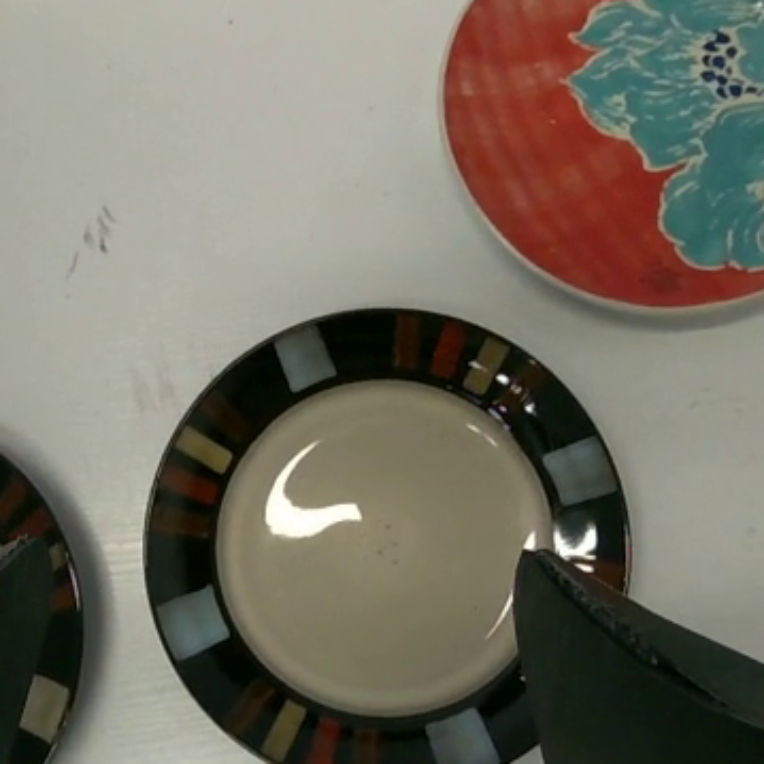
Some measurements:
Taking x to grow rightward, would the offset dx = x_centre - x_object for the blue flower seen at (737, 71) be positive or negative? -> negative
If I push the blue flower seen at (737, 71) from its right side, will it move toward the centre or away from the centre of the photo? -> toward the centre
